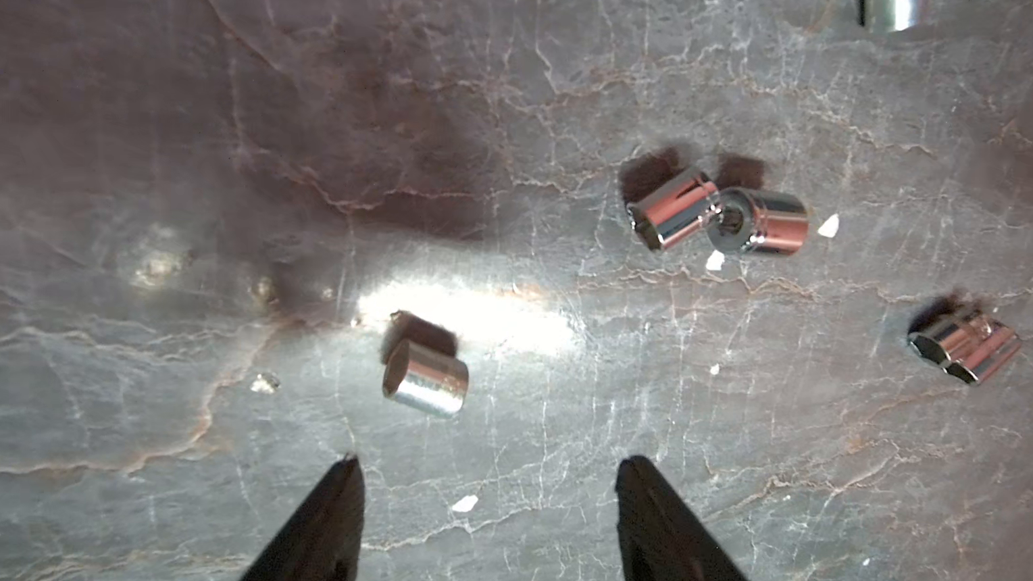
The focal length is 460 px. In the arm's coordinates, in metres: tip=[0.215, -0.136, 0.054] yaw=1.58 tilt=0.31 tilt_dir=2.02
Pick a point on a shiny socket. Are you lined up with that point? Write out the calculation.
Shiny socket: at (425, 379)
Going straight down, the gripper lands at: (456, 379)
Error right in the image ≈ -0.008 m
Error up in the image ≈ 0.003 m
Image right, in the arm's axes = (cos(yaw), sin(yaw)) = (cos(1.58), sin(1.58)) = (-0.009, 1.000)
Image up, in the arm's axes = (-sin(yaw), cos(yaw)) = (-1.000, -0.009)
Move = error right * image right + error up * image up = -0.008 * (-0.009, 1.000) + 0.003 * (-1.000, -0.009) = (-0.003, -0.008) m
Goal = tip + move = (0.215, -0.136) + (-0.003, -0.008) = (0.212, -0.144) m
Length of the move = sqrt((-0.003)^2 + (-0.008)^2) = 0.009 m
Lined up (within 0.02 m)? 0.009 < 0.02, so yes
